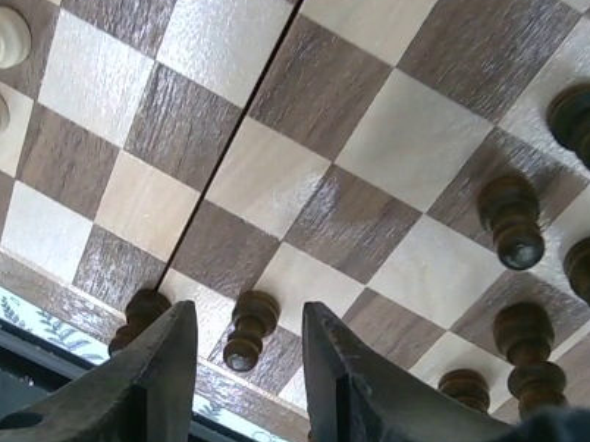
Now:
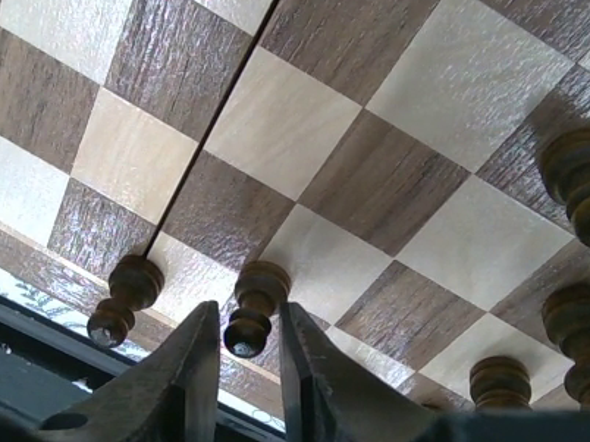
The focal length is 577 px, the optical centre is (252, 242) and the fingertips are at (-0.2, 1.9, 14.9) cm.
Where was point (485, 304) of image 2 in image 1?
[444, 323]
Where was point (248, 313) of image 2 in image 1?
[243, 334]
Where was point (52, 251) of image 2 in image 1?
[76, 287]
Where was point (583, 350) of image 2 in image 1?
[523, 357]
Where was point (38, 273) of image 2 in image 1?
[63, 307]
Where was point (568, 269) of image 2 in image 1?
[510, 291]
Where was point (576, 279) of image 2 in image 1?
[517, 299]
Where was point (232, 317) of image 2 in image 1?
[230, 338]
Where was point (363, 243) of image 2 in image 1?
[339, 273]
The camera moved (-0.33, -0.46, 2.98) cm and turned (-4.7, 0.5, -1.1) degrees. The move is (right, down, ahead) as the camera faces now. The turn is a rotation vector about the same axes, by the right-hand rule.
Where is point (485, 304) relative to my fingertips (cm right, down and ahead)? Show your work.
In image 1: (444, 323)
Lens distortion: small
With the camera's turn undone = (444, 323) rotated by (4.7, -0.5, 1.1) degrees = (436, 279)
Shift in x = 436 - 485 = -49 px
Pixels from centre = 436 - 252 = 184 px
Depth = (focal length * move right - pixels from centre * move ahead) / shift = (577 * (-0.33) - 184 * 2.98) / (-49) = (-190.41 - 548.32) / (-49) = -738.73 / (-49) = 15.1 cm
Right of the camera = (x - centre x) * depth / focal length = (485 - 252) * 15.1 / 577 = 6.1 cm
Down from the camera = (y - centre y) * depth / focal length = (304 - 242) * 15.1 / 577 = 1.6 cm
From the fingertips = (right, down, depth) - fingertips = (6.1, 1.6, 15.1) - (-0.2, 1.9, 14.9) = (6.3, -0.3, 0.2) cm
Between the fingers? no
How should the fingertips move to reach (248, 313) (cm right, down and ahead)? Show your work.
In image 1: (243, 334)
Lens distortion: small
With the camera's turn undone = (243, 334) rotated by (4.7, -0.5, 1.1) degrees = (237, 286)
Shift in y = 286 - 313 = -27 px
Pixels from centre = 286 - 242 = 44 px
Depth = (focal length * move down - pixels from centre * move ahead) / shift = (577 * (-0.46) - 44 * 2.98) / (-27) = (-265.42 - 131.12) / (-27) = -396.54 / (-27) = 14.7 cm
Right of the camera = (x - centre x) * depth / focal length = (248 - 252) * 14.7 / 577 = -0.1 cm
Down from the camera = (y - centre y) * depth / focal length = (313 - 242) * 14.7 / 577 = 1.8 cm
From the fingertips = (right, down, depth) - fingertips = (-0.1, 1.8, 14.7) - (-0.2, 1.9, 14.9) = (0.1, -0.1, -0.2) cm
Between the fingers? yes
